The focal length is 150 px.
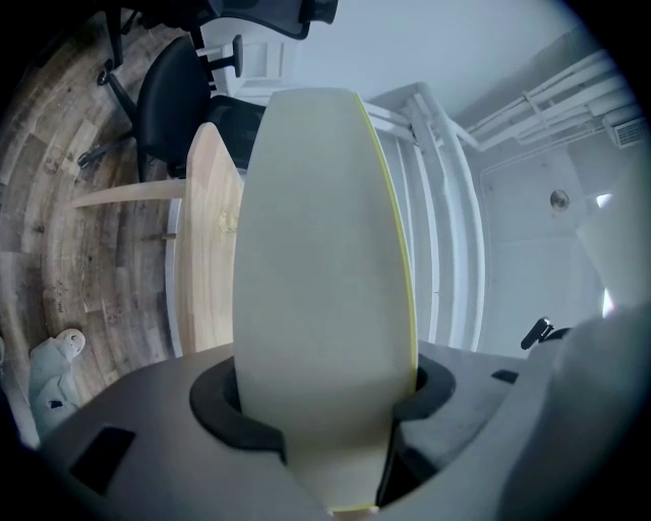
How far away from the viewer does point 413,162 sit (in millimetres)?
1247

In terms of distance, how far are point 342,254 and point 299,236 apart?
21 mm

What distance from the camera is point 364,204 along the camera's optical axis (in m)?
0.071

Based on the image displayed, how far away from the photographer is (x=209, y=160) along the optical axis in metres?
0.259

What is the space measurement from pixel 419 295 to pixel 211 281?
1472 millimetres

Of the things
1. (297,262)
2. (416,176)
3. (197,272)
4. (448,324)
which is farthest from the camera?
(416,176)

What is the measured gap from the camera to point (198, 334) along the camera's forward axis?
0.232m

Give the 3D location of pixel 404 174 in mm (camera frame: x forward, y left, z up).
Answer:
(1313, -789, 845)

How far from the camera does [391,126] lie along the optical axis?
3.470ft

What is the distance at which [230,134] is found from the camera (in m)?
0.651

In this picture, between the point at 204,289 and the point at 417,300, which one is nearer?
the point at 204,289

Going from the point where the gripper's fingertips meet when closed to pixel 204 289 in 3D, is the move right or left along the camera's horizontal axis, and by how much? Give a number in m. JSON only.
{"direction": "left", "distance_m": 0.261}

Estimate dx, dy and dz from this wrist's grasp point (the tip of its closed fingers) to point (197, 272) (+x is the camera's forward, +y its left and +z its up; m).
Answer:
(0.144, 0.260, 0.028)

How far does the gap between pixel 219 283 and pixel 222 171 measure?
295 millimetres

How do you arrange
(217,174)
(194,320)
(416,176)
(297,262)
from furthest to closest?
(416,176), (217,174), (194,320), (297,262)

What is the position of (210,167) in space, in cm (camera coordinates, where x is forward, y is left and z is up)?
(27.0, 26.1, 21.0)

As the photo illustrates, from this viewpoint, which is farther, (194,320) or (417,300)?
(417,300)

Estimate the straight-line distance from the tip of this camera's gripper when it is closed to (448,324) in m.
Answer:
1.285

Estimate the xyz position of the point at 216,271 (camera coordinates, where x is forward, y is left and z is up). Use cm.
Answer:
(33.0, 26.5, -2.9)

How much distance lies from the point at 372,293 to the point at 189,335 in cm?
31.7

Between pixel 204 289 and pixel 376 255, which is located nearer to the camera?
pixel 376 255

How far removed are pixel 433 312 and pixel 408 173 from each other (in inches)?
52.34

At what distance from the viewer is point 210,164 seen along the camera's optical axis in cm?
26.8

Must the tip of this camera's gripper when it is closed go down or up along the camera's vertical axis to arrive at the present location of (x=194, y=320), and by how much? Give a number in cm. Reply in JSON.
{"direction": "down", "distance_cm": 6.1}

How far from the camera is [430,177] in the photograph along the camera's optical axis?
1019 millimetres

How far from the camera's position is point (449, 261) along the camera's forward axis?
941 millimetres

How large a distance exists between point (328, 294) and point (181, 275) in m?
0.280
